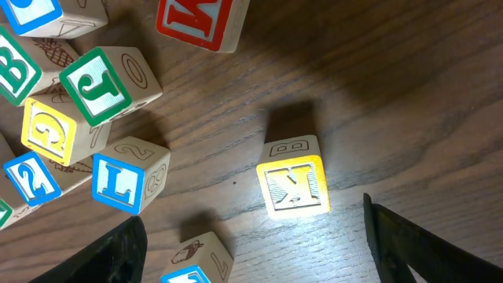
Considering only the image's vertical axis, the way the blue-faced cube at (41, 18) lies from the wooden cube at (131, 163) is up.
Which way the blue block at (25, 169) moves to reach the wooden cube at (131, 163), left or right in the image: right.
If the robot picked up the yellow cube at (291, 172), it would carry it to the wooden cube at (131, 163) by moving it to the left in the frame.
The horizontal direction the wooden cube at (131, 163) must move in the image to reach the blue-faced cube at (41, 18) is left.
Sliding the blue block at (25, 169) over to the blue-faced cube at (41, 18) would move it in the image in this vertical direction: up.
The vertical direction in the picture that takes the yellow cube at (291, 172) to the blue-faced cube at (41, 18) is up.
